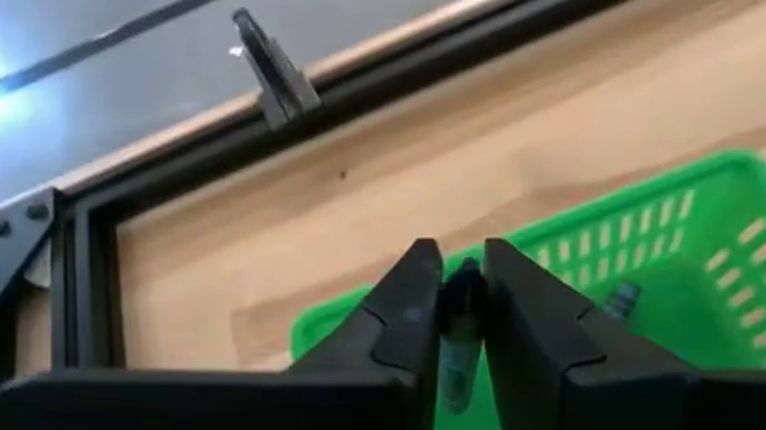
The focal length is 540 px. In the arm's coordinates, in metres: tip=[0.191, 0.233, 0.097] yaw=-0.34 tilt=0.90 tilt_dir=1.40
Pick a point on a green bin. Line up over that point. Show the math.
Green bin: at (741, 288)
Going straight down, the gripper lands at: (503, 369)
Offset right in the image ≈ 0.082 m
Offset up in the image ≈ 0.020 m
Image right, in the arm's axes = (cos(yaw), sin(yaw)) = (cos(-0.34), sin(-0.34)) = (0.943, -0.333)
Image up, in the arm's axes = (-sin(yaw), cos(yaw)) = (0.333, 0.943)
Move = offset right · image right + offset up · image up = 0.082 · (0.943, -0.333) + 0.020 · (0.333, 0.943) = (0.084, -0.008) m
Target = tip + move = (0.191, 0.233) + (0.084, -0.008) = (0.275, 0.225) m
Length of the move = √(0.084² + (-0.008)²) = 0.084 m
Lined up before moving (within 0.02 m)? 0.084 ≥ 0.02, so no
